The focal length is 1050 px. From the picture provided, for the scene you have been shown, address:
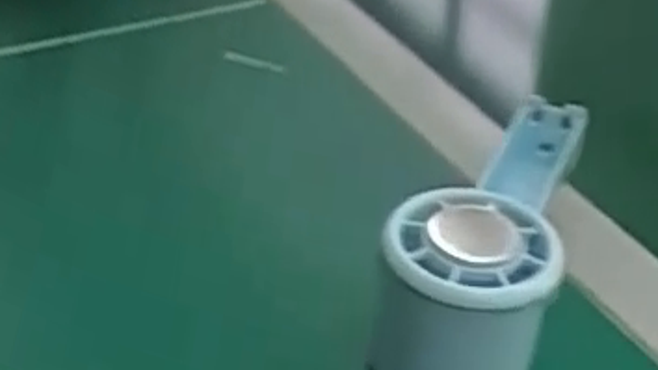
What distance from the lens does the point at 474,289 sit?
0.32 m

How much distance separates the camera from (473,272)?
32.5cm

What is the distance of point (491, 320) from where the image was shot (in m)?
0.33

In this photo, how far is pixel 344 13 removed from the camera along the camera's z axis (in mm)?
657

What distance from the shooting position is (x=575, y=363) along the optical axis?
40.6cm

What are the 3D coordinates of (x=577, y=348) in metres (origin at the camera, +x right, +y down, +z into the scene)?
(0.092, 0.061, 0.400)

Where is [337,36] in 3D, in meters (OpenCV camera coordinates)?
(0.005, -0.095, 0.678)

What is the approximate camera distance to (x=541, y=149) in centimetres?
45.9

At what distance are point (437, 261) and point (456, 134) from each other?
0.32 m

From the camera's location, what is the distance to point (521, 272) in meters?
0.33

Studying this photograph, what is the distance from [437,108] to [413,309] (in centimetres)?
31.6

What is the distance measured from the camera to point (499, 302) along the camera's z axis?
32.3 cm

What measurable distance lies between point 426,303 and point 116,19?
0.942 feet

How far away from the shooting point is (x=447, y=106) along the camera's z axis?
24.66 inches

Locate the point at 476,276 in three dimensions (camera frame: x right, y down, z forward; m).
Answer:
(0.045, 0.028, 0.325)
